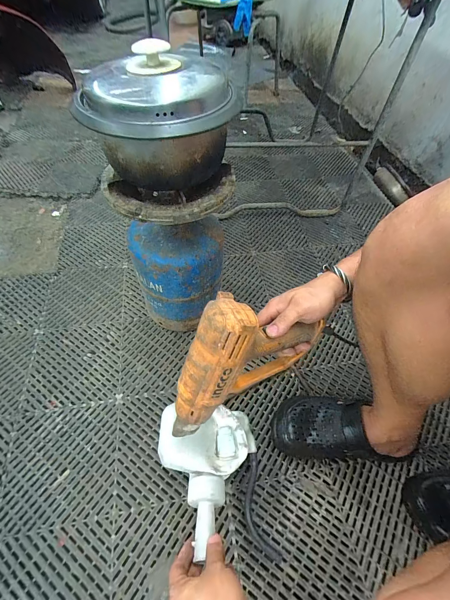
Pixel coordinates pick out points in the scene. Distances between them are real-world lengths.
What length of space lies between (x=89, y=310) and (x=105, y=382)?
21.3cm

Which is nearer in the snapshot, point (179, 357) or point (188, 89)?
point (188, 89)

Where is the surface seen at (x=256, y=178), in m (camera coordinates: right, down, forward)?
(0.135, -0.513, 1.142)

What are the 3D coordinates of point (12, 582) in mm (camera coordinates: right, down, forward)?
(-335, 446, 429)

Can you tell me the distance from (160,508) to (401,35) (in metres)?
1.22

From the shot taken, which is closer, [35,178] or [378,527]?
[378,527]

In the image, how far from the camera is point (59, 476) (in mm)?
509

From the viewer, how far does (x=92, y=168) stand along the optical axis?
1.04 meters

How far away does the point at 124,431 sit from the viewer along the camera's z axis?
21.89 inches

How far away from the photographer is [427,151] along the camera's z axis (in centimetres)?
115.9

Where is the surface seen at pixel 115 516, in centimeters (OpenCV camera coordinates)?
(-19.3, 38.1, 47.7)

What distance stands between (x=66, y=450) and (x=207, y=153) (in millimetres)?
596

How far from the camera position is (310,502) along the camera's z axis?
1.652 feet

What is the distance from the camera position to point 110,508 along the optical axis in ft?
1.58

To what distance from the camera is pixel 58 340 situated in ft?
2.20

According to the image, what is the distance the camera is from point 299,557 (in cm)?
45.9

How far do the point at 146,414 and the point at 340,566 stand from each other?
43.3 cm

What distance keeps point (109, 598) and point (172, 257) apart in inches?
21.79

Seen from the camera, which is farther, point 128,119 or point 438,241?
point 128,119

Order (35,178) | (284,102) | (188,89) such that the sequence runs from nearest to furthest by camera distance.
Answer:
1. (188,89)
2. (35,178)
3. (284,102)

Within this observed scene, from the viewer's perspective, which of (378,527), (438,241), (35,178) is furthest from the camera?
(35,178)

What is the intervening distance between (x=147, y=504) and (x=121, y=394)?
0.707 feet

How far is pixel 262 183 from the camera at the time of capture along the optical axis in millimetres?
1123
